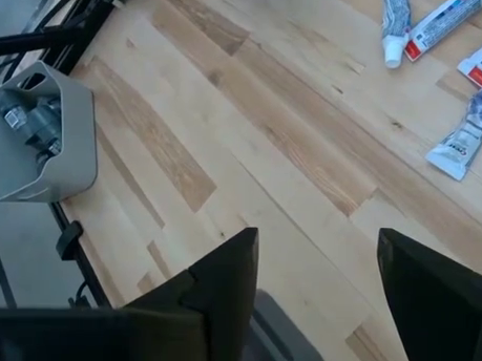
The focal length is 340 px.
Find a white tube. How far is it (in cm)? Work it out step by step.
Position in the image: (396, 18)
Edge pixels: (382, 30), (409, 30)
Size in the image = 409 − 382 = 27 px
Actual size ≈ 2.6 cm
Distance = focal length × actual size / size in the image = 340 × 2.6 / 27 = 32.7 cm
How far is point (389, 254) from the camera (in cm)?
9.6
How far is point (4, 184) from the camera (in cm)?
51.8
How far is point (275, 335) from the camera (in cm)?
30.6
